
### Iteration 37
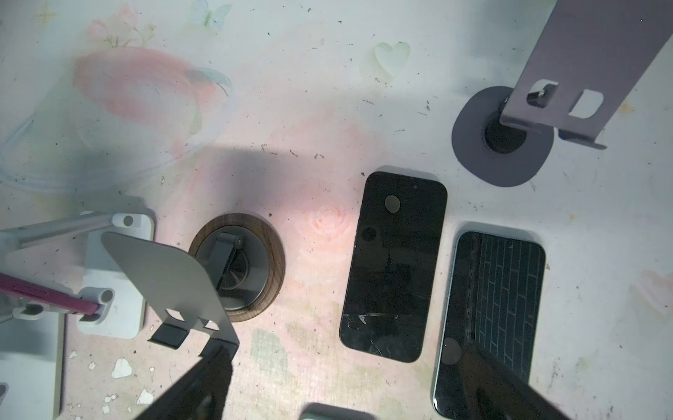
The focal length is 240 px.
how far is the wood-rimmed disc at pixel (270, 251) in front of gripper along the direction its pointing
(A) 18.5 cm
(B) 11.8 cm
B

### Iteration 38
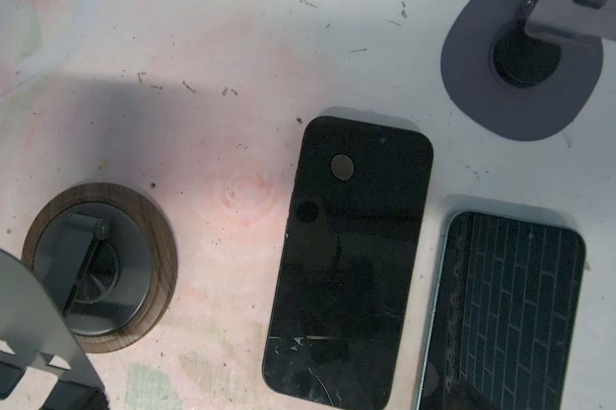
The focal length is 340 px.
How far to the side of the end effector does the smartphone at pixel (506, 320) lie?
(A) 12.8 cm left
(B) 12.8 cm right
B
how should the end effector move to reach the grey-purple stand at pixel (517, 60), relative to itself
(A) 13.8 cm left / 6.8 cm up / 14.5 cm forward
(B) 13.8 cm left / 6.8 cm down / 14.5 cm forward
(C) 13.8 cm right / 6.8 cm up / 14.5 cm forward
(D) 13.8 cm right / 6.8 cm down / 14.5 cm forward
C

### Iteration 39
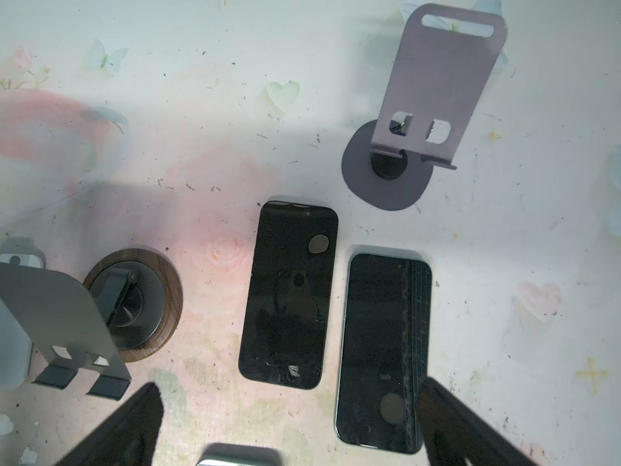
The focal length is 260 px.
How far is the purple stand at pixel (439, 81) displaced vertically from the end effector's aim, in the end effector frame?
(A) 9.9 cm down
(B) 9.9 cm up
B
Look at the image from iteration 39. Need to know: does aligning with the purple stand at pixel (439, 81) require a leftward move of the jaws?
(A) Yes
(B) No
B
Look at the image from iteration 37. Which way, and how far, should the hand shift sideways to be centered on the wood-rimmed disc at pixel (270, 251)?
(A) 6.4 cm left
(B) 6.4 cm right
A
